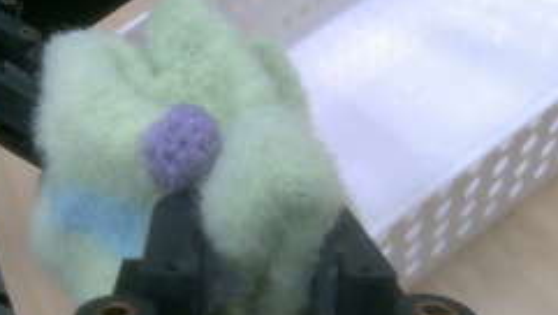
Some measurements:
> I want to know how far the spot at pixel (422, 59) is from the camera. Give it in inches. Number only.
13.5
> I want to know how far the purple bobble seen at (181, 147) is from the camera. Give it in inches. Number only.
3.6
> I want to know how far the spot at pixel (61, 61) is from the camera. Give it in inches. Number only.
4.1
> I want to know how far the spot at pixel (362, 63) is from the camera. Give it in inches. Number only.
13.9
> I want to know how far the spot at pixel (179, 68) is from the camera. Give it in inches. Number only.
4.2
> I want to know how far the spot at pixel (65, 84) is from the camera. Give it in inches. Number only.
3.8
